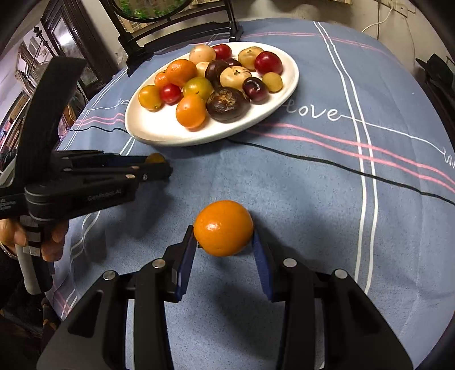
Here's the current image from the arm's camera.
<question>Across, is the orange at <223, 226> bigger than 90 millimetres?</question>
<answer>No.</answer>
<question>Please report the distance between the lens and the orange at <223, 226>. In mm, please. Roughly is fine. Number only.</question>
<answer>101</answer>
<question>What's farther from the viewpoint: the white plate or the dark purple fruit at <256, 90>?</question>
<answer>white plate</answer>
